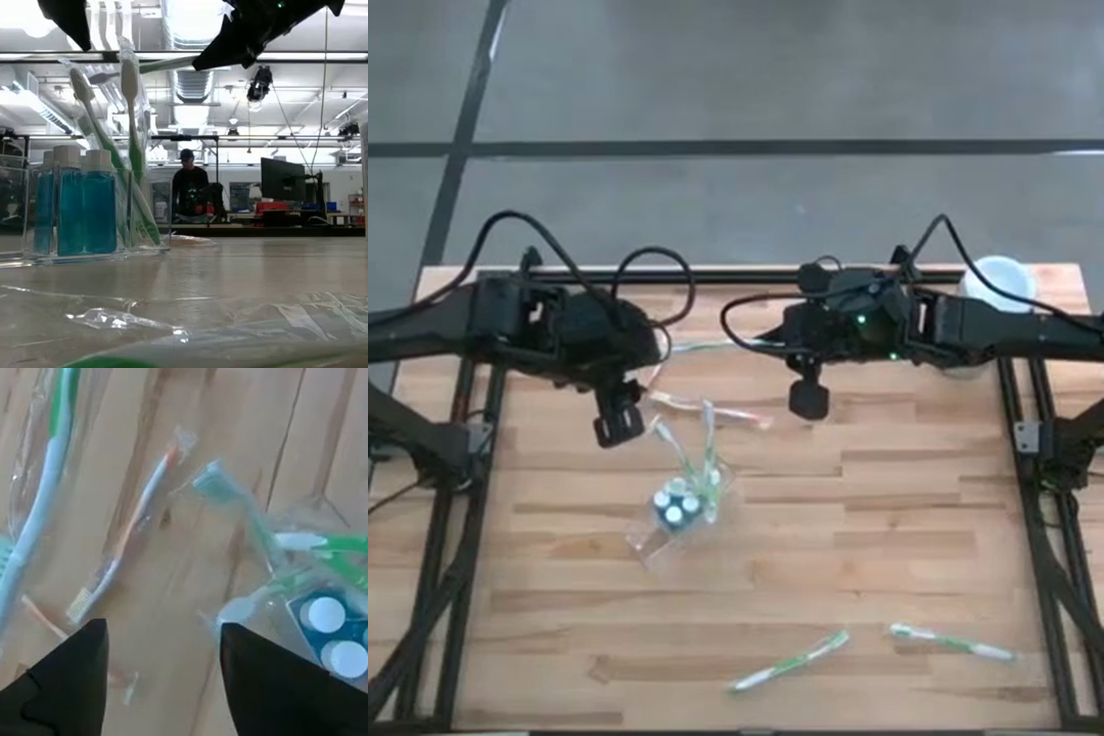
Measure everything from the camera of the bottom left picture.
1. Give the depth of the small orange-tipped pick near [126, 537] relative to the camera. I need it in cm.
The small orange-tipped pick near [126, 537] sits about 37.4 centimetres away.
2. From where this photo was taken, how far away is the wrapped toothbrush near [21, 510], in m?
Somewhere near 0.381 metres.
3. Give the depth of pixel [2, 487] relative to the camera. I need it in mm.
384 millimetres.
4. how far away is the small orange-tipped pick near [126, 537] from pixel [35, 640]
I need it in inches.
The distance is about 4.9 inches.
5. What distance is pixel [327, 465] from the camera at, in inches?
It's roughly 15.4 inches from the lens.
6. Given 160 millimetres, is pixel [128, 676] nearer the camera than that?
No.
